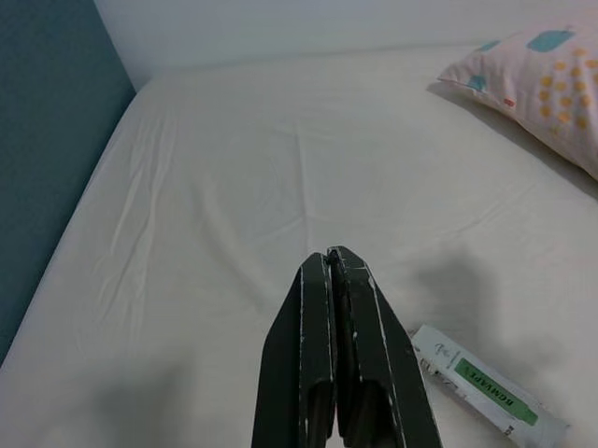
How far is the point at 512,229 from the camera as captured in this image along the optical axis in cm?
47.4

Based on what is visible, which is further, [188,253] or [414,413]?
[188,253]

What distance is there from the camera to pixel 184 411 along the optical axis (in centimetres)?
40.9

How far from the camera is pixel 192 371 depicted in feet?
1.422

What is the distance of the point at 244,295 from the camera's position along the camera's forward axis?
1.582 ft

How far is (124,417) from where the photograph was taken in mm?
414

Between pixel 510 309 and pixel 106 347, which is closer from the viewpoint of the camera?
pixel 510 309

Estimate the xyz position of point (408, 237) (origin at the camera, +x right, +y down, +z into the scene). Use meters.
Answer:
(0.134, 0.017, 0.493)

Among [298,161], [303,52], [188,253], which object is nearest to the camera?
[188,253]

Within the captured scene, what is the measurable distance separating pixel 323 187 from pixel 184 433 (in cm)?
36.4

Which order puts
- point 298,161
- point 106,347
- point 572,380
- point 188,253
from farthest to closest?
1. point 298,161
2. point 188,253
3. point 106,347
4. point 572,380

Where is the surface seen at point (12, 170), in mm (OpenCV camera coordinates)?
(-398, -74, 511)

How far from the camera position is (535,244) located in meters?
0.456

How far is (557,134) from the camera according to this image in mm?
506

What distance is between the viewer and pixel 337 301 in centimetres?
8.4

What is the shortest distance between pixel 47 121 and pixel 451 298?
2.083 feet

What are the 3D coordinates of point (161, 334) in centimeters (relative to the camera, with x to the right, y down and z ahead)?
(-17.8, 13.6, 46.7)

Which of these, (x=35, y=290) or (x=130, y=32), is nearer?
(x=35, y=290)

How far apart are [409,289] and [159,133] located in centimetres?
55.7

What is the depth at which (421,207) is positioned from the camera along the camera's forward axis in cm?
51.9

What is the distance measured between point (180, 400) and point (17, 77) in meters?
0.491

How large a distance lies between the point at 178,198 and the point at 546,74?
0.567 metres

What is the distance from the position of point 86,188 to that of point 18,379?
1.066ft
